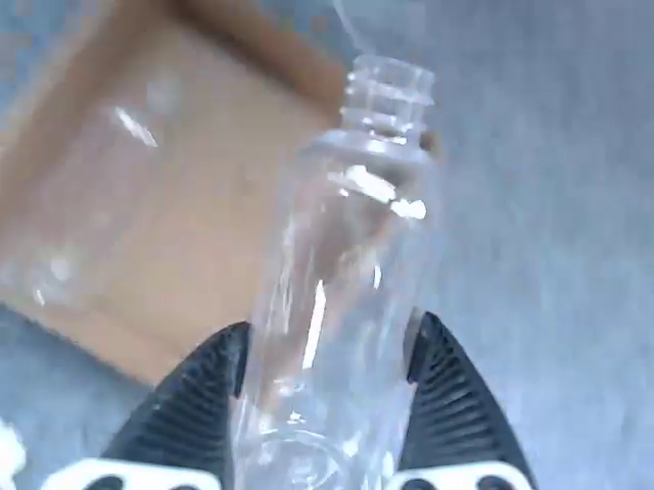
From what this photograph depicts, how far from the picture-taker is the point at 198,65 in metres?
0.227

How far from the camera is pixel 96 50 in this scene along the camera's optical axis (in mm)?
190

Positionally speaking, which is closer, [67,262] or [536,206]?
[67,262]

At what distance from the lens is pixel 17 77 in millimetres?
219

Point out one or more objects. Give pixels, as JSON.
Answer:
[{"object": "bottle", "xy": [343, 235]}]

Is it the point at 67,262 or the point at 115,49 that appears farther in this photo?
the point at 67,262

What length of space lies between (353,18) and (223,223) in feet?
0.404

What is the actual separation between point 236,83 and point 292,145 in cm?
4.1

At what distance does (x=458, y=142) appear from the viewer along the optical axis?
24.4 centimetres

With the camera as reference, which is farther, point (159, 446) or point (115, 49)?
point (115, 49)

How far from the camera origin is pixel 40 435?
0.227m

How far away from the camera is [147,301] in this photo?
229mm

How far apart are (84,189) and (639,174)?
0.957ft

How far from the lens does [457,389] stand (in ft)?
0.323

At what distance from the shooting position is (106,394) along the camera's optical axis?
0.230 meters

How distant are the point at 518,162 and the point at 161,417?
221mm

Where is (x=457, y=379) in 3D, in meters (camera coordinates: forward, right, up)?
(0.102, 0.026, -0.029)

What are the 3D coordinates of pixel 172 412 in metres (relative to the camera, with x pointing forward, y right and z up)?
(0.087, -0.031, -0.032)
